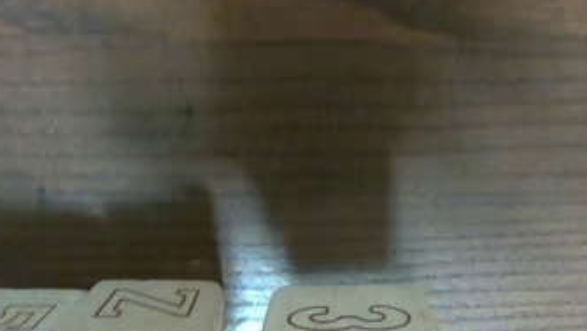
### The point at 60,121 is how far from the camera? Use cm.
Looks like 13.3 cm.

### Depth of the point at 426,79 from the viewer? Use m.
That's 0.132 m.

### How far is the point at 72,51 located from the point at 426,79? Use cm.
Around 8.0 cm.

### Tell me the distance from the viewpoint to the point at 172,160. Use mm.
Roughly 134 mm.

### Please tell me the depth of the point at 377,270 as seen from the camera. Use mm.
Approximately 139 mm.

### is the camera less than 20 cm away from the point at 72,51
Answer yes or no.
yes

